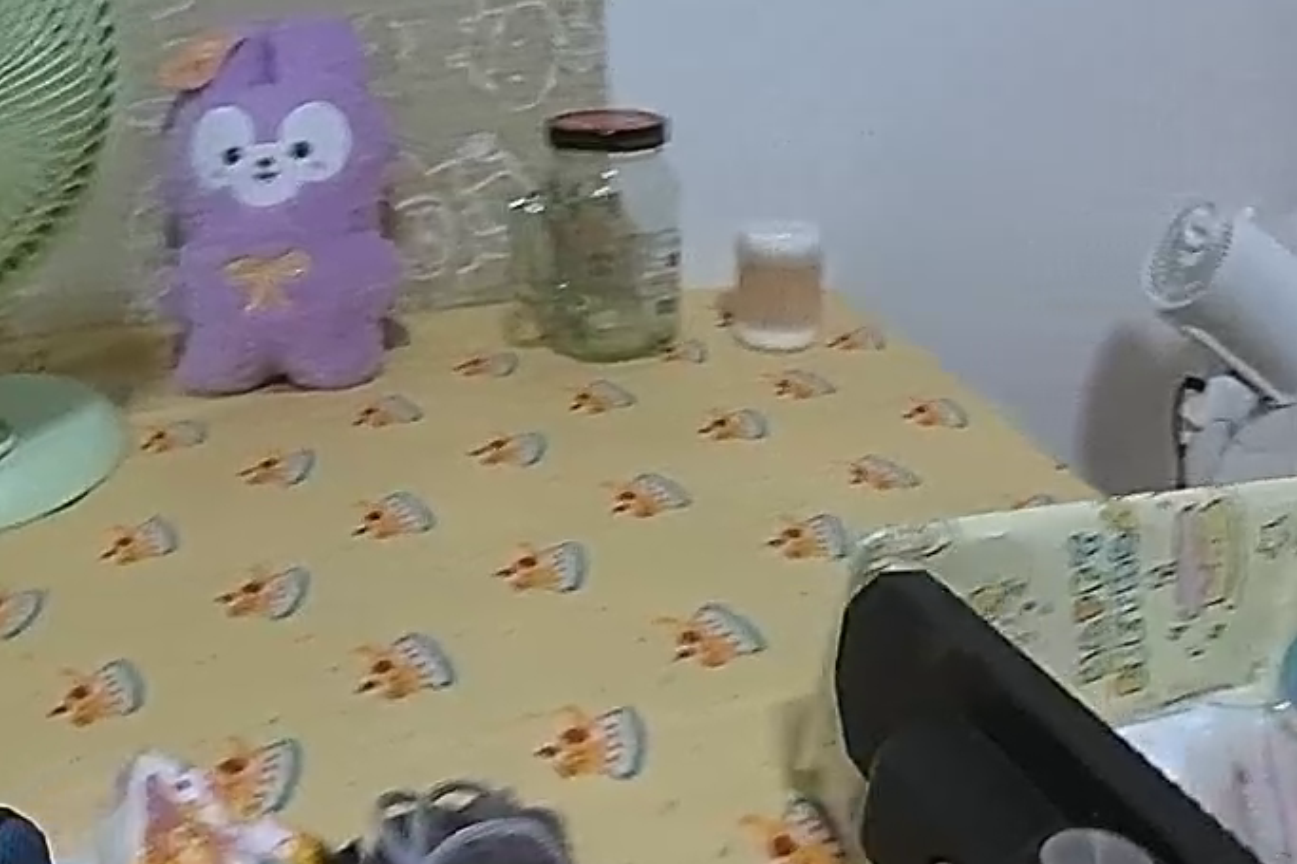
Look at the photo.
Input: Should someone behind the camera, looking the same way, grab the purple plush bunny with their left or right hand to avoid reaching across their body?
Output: left
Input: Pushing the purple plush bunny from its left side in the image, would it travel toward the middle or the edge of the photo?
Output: the middle
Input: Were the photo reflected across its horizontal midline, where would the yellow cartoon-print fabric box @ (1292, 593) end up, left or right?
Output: right
